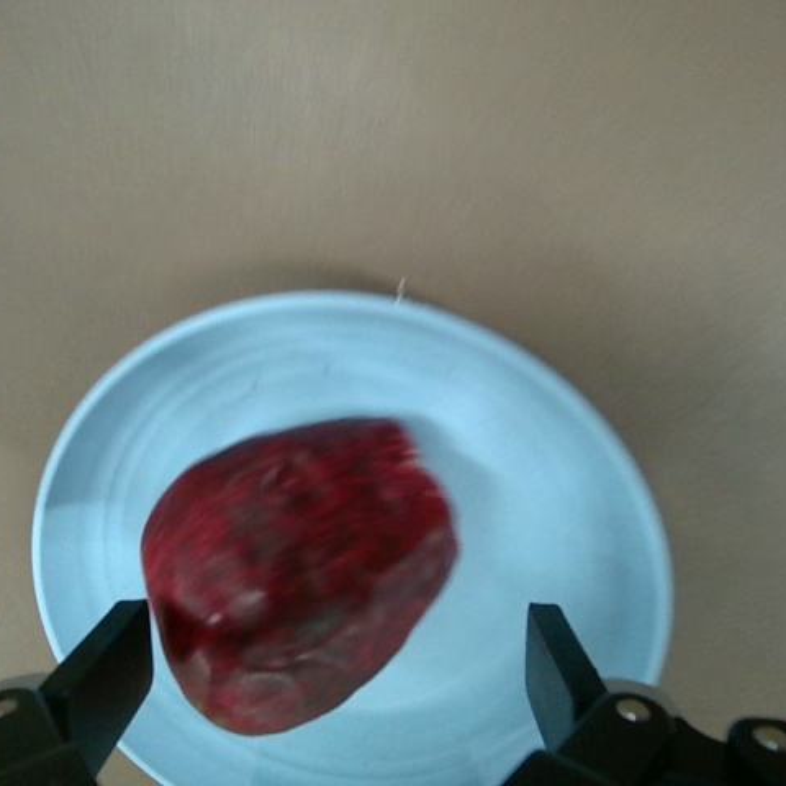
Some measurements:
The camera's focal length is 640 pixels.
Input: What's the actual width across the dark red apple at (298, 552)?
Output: Maybe 7.7cm.
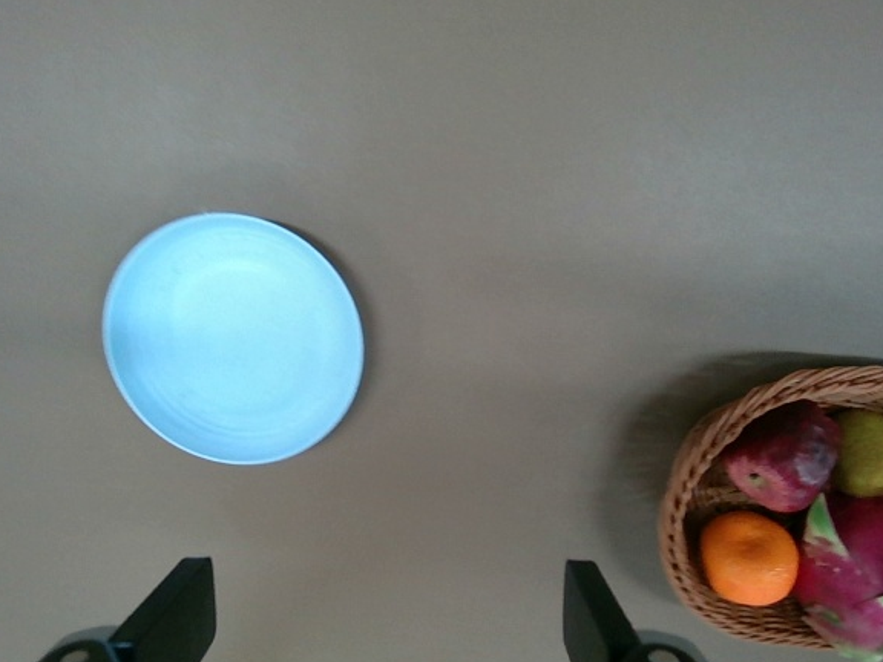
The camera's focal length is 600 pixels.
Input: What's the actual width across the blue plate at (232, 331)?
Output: Maybe 20.0cm.
